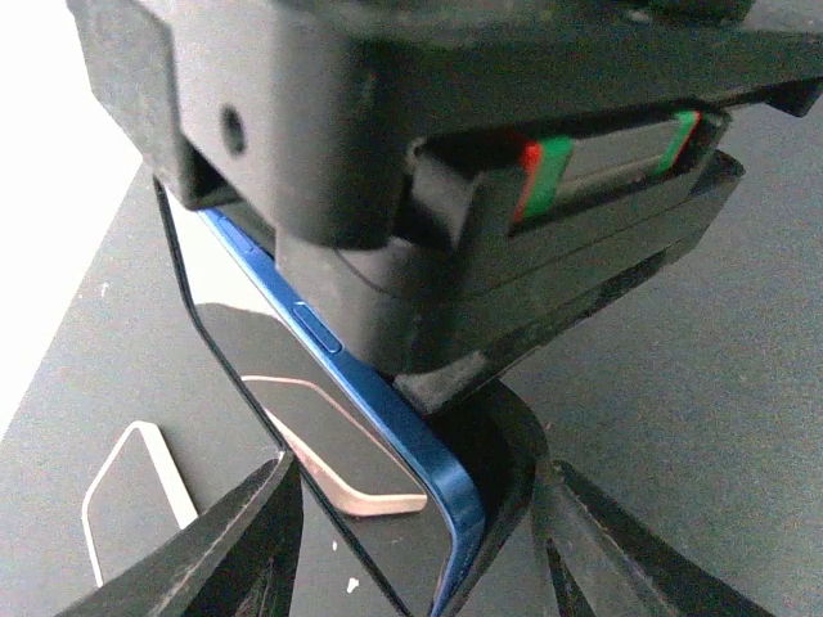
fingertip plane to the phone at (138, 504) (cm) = 14
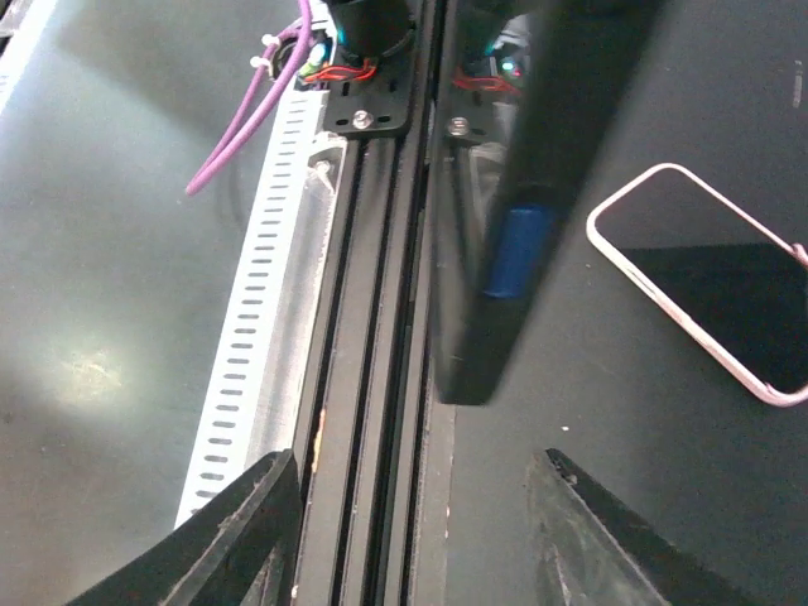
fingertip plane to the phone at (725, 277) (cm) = 19
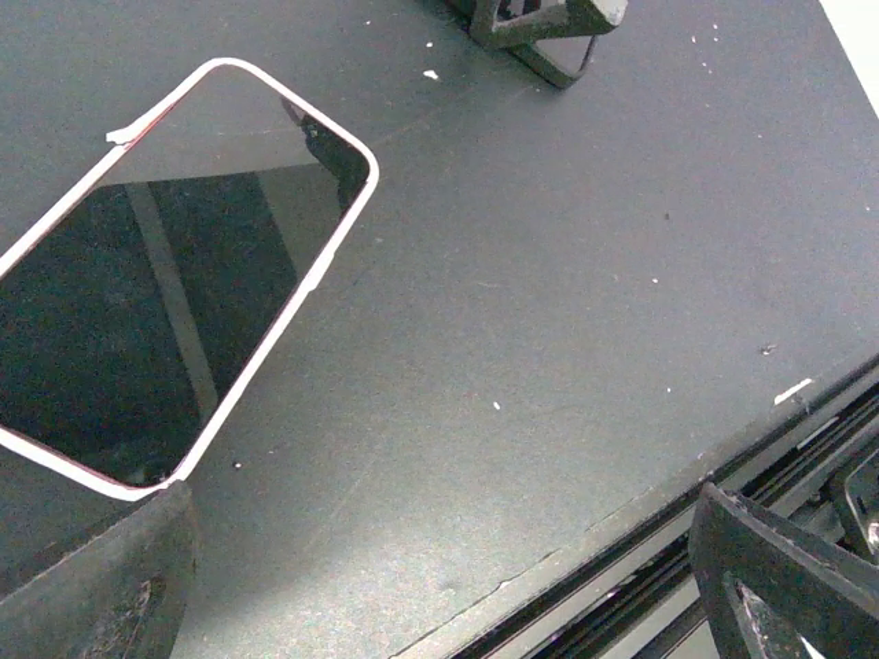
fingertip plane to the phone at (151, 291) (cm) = 8
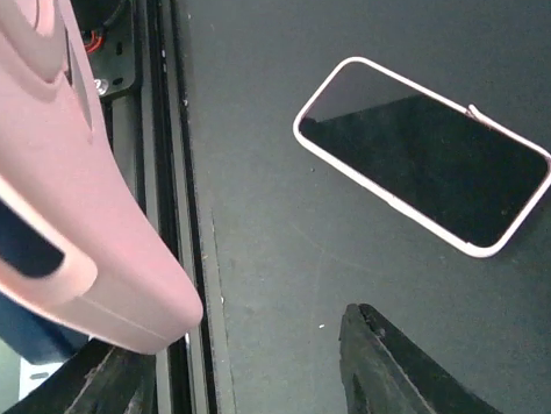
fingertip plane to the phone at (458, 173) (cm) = 18
